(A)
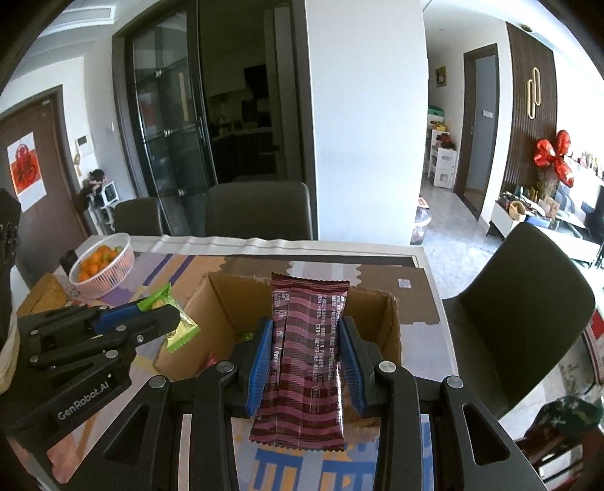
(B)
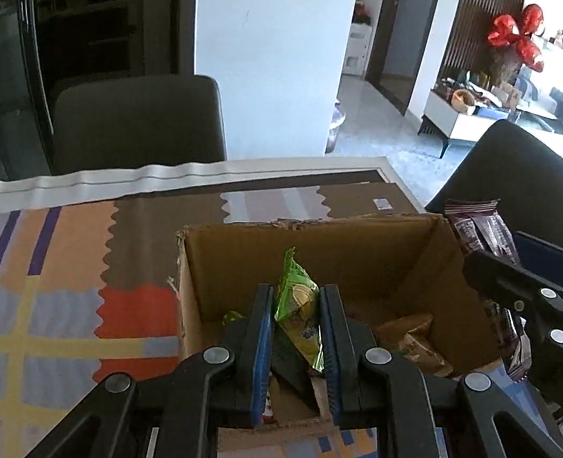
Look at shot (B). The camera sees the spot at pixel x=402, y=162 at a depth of 81.6in.
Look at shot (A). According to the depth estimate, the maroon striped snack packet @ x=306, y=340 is 4.1in from the camera.
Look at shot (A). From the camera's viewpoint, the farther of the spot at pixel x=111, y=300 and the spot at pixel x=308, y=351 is the spot at pixel x=111, y=300.
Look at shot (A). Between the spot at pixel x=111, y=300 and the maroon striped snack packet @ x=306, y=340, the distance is 24.6in.
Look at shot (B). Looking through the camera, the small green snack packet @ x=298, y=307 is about 4.3in away.
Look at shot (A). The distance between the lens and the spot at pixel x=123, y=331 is 3.6in.
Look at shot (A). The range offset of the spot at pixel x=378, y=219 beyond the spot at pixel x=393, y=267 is 32.8in.
